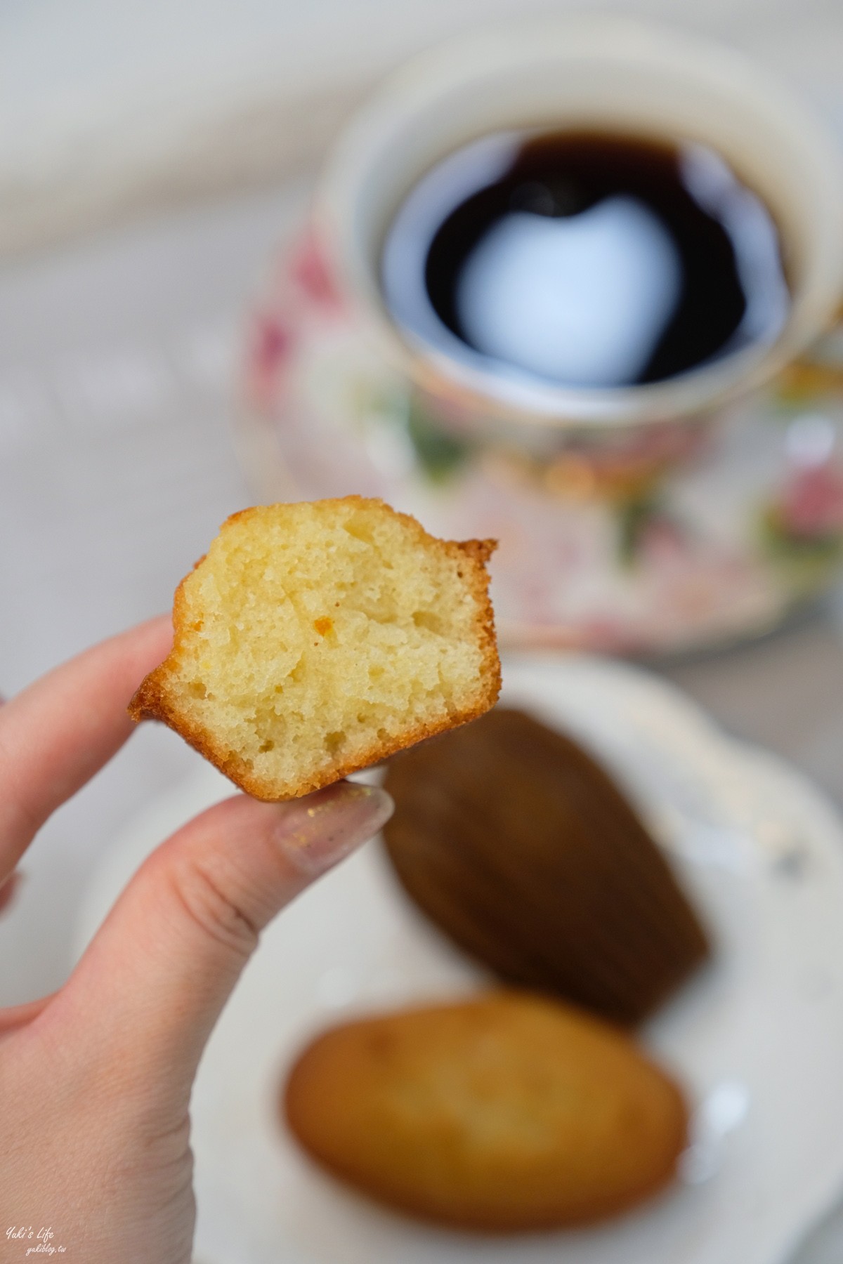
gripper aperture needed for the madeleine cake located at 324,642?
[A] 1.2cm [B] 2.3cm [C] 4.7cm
C

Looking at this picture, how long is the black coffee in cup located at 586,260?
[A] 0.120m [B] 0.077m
B

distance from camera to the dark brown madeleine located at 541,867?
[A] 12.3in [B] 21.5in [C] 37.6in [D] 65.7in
A

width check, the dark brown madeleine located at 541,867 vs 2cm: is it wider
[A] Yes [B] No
A

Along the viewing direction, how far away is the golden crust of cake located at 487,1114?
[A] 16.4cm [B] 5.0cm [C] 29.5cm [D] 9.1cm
C

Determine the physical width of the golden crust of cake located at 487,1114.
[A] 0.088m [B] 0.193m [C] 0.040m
C

